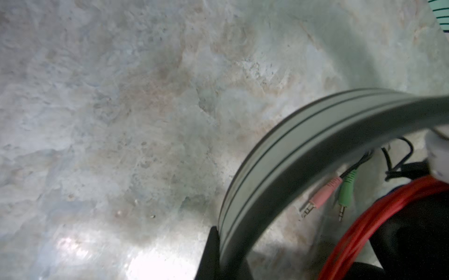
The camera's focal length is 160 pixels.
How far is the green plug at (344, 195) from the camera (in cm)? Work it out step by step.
Real size ≈ 4.6 cm
Endpoints: (340, 221), (349, 172)
Apparent size = √((349 - 340)² + (221 - 172)²) = 50 px
Depth = focal length × real size / apparent size = 160 × 4.6 / 50 = 14.7 cm
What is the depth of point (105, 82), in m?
0.088
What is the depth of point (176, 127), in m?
0.101
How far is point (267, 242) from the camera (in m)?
0.129
